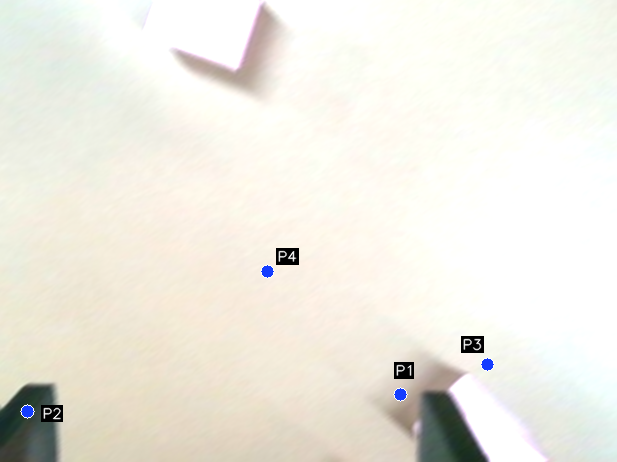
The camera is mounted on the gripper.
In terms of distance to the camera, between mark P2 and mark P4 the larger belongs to mark P4.
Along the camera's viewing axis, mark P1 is 51 centimetres out.
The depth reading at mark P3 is 51 centimetres.
